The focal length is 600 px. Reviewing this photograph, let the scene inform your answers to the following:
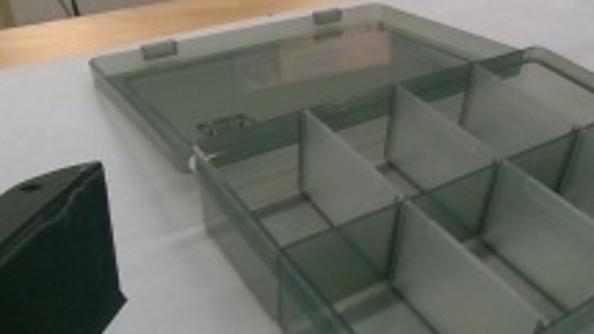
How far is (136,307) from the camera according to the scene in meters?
0.215

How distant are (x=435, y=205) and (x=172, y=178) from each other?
0.123 m

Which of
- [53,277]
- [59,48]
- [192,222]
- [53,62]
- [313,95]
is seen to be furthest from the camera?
[59,48]

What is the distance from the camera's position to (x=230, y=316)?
0.697 ft

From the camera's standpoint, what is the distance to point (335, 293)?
0.211 metres

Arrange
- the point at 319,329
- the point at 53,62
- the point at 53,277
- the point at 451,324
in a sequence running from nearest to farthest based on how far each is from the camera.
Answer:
the point at 53,277 < the point at 319,329 < the point at 451,324 < the point at 53,62

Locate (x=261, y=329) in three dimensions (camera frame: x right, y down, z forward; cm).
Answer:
(-1.2, 5.7, 20.8)

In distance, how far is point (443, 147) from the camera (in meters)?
0.249

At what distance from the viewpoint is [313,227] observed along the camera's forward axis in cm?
24.6

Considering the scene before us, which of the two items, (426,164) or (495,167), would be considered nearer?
(495,167)

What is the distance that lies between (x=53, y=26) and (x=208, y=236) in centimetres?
27.6

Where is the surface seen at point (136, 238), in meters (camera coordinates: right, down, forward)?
(-0.063, 0.029, 0.243)

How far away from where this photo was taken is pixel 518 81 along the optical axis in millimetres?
305

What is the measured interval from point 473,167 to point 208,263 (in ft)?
0.365

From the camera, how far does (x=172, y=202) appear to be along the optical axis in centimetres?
26.1

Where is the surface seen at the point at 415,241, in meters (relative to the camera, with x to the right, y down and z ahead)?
(0.040, 0.025, 0.200)

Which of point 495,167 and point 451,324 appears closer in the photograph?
point 451,324

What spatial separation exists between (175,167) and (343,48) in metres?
0.152

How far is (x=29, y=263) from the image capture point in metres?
0.067

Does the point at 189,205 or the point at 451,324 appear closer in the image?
the point at 451,324

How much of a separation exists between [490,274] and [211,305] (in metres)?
0.100

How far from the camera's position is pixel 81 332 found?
83mm

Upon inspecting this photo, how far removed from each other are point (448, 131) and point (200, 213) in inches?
4.31
